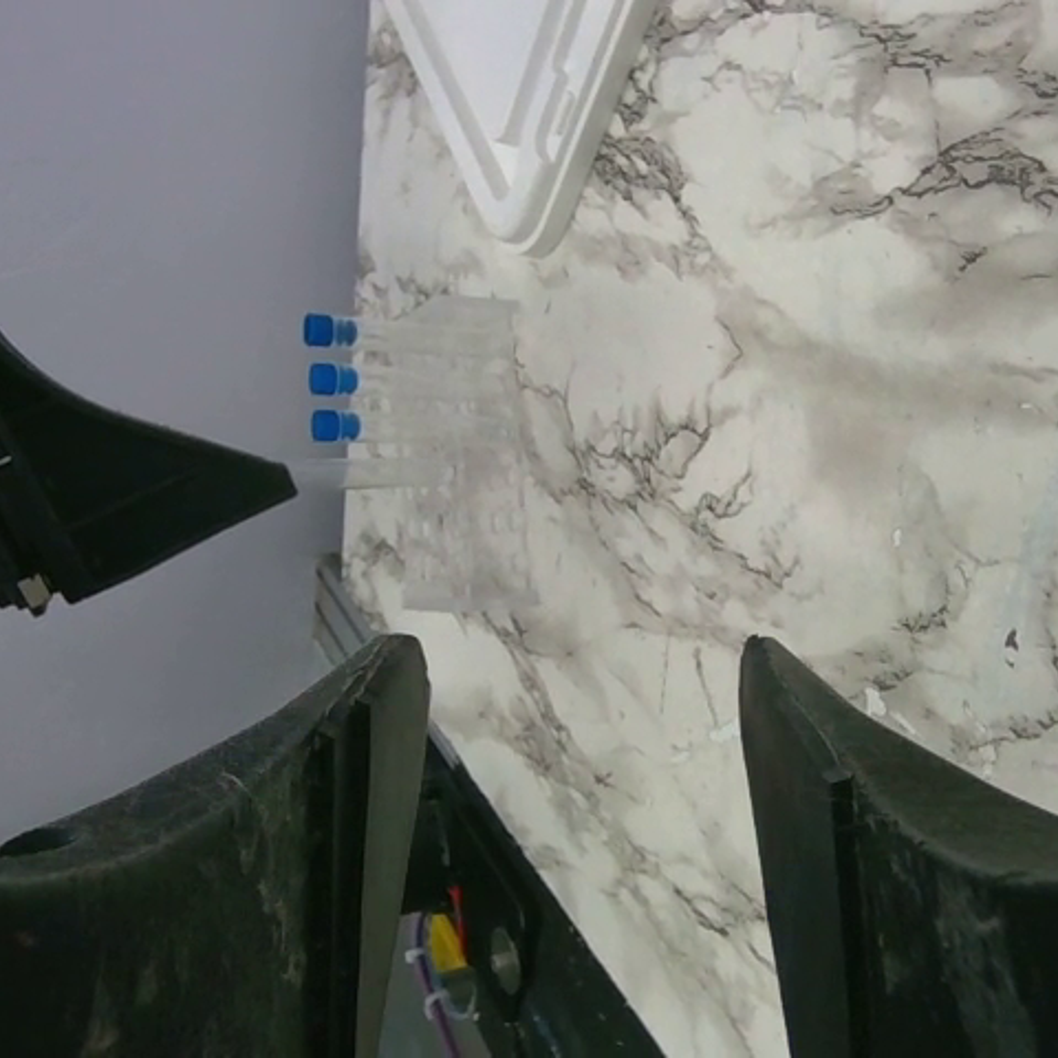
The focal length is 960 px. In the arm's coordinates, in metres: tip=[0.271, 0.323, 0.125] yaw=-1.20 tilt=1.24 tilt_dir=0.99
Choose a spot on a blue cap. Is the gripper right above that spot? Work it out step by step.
Blue cap: pixel (331, 424)
Spot straight below the gripper: (1034, 619)
Error right in the image ≈ -0.244 m
Error up in the image ≈ 0.064 m
Image right, in the arm's axes = (cos(yaw), sin(yaw)) = (cos(-1.20), sin(-1.20)) = (0.362, -0.932)
Image up, in the arm's axes = (-sin(yaw), cos(yaw)) = (0.932, 0.362)
Move = error right × image right + error up × image up = -0.244 × (0.362, -0.932) + 0.064 × (0.932, 0.362) = (-0.029, 0.251) m
New position = tip + move = (0.271, 0.323) + (-0.029, 0.251) = (0.242, 0.574) m
Distance to move = √((-0.029)² + 0.251²) = 0.253 m
Lined up (within 0.02 m)? 0.253 ≥ 0.02, so no
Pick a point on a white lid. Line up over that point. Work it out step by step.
White lid: pixel (521, 60)
Spot straight below the gripper: (1034, 619)
Error right in the image ≈ -0.200 m
Error up in the image ≈ 0.202 m
Image right, in the arm's axes = (cos(yaw), sin(yaw)) = (cos(-1.20), sin(-1.20)) = (0.362, -0.932)
Image up, in the arm's axes = (-sin(yaw), cos(yaw)) = (0.932, 0.362)
Move = error right × image right + error up × image up = -0.200 × (0.362, -0.932) + 0.202 × (0.932, 0.362) = (0.116, 0.260) m
New position = tip + move = (0.271, 0.323) + (0.116, 0.260) = (0.387, 0.583) m
Distance to move = √(0.116² + 0.260²) = 0.285 m
Lined up to begin with (within 0.02 m)? 0.285 ≥ 0.02, so no
